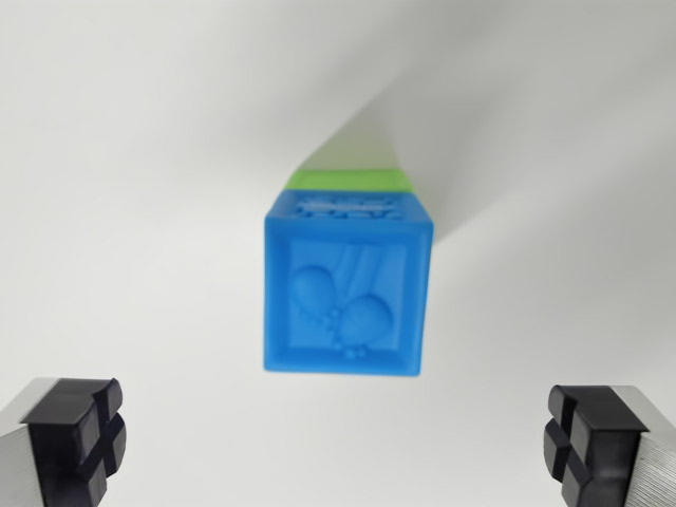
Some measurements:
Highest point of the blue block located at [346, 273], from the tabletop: 10.8 centimetres.
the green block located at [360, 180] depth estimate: 24.8 centimetres.
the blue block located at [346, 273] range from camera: 17.3 centimetres.
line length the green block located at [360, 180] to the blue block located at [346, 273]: 8.6 centimetres.
